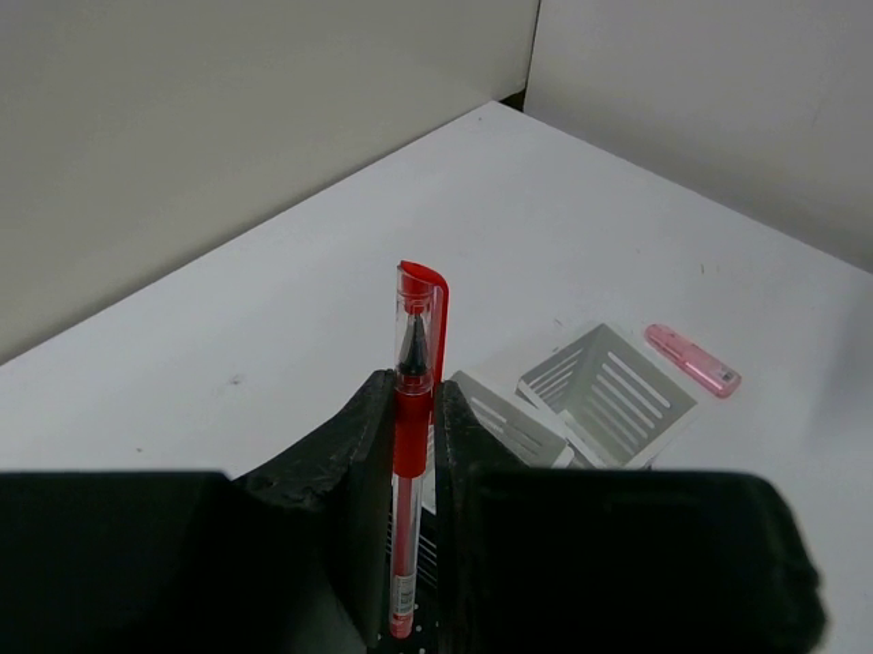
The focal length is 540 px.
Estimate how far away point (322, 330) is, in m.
0.46
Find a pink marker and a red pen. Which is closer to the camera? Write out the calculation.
Pink marker: at (701, 367), depth ≈ 44.3 cm
Red pen: at (423, 289), depth ≈ 13.2 cm
Compare the depths: 13.2 < 44.3
Answer: red pen
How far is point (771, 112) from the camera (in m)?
0.57
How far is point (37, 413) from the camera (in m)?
0.39
